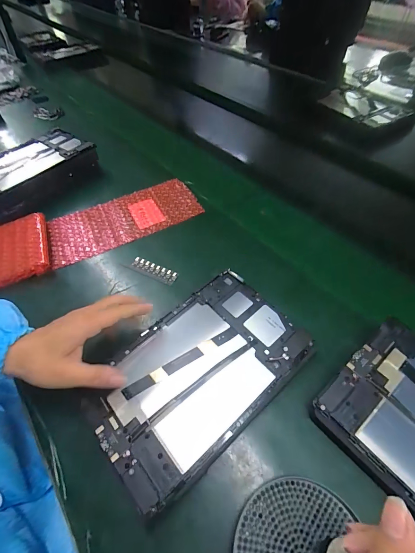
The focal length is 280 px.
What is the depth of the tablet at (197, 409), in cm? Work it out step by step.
Endpoints: (266, 301), (112, 464)
True span ≈ 25.1 cm
Span in the image = √((266 − 112)² + (464 − 301)²) = 224 px
Depth = focal length × true span ÷ span in the image = 280 × 25.1 ÷ 224 = 31.4 cm
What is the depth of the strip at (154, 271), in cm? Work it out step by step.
Endpoints: (132, 261), (176, 280)
True span ≈ 7.3 cm
Span in the image = √((176 − 132)² + (280 − 261)²) = 48 px
Depth = focal length × true span ÷ span in the image = 280 × 7.3 ÷ 48 = 42.6 cm
